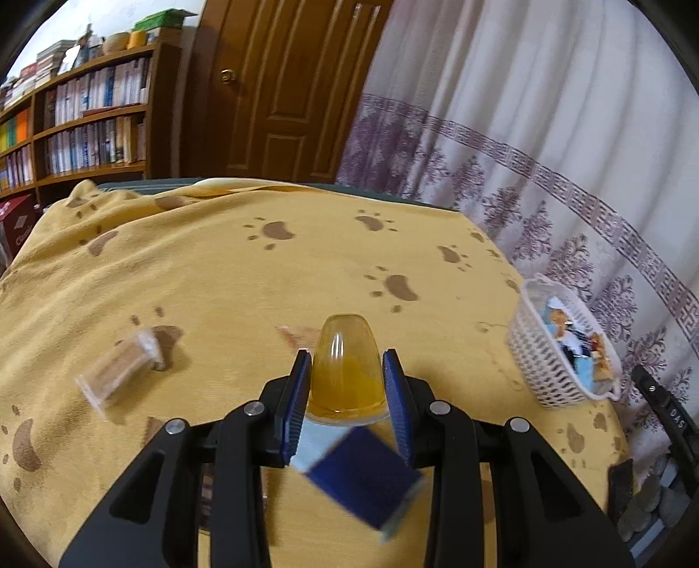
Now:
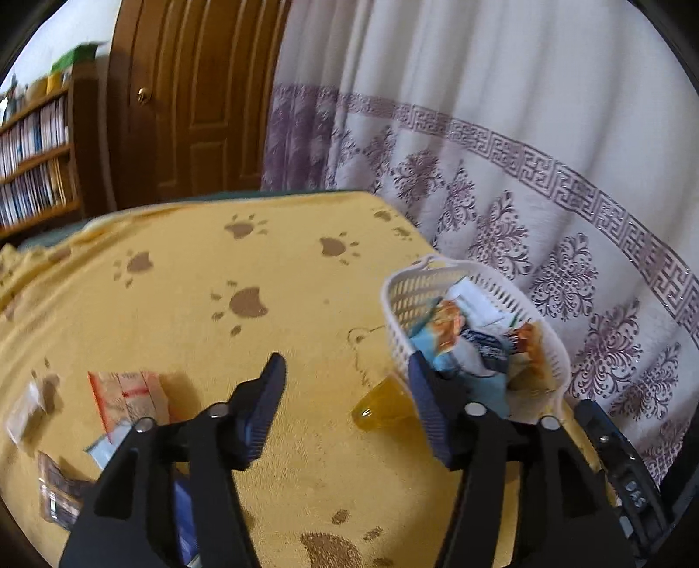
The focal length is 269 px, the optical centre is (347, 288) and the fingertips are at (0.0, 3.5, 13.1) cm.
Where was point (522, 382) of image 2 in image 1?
[595, 371]
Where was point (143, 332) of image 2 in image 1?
[302, 296]
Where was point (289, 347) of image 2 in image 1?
[440, 330]
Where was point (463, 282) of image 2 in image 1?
[554, 298]
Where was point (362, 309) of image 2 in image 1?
[483, 308]
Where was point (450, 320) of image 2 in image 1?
[562, 318]
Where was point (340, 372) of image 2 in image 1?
[479, 353]
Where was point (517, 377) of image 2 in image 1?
[594, 366]
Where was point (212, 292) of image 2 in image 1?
[366, 272]
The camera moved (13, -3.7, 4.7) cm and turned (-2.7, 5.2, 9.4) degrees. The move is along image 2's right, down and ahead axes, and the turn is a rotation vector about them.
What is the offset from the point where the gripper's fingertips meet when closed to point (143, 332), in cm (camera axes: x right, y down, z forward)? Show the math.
In image 1: (302, 296)
Lens distortion: too large to triangulate
Depth: about 20.0 cm
Right of the camera: about -19.5 cm
Down from the camera: about 4.2 cm
From the fingertips = (right, down, depth) - fingertips = (-19.5, 4.2, 20.0) - (0.0, 3.5, 13.1) = (-19.5, 0.7, 6.9) cm
If I closed now, would that point be between the fingertips? no
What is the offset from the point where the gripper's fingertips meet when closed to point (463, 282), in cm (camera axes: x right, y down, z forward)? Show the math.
In image 1: (554, 298)
Lens distortion: too large to triangulate
Depth: about 26.0 cm
Right of the camera: about 12.1 cm
Down from the camera: about -0.6 cm
From the fingertips = (right, down, depth) - fingertips = (12.1, -0.6, 26.0) - (0.0, 3.5, 13.1) = (12.1, -4.1, 12.9) cm
If I closed now, would that point be between the fingertips? no
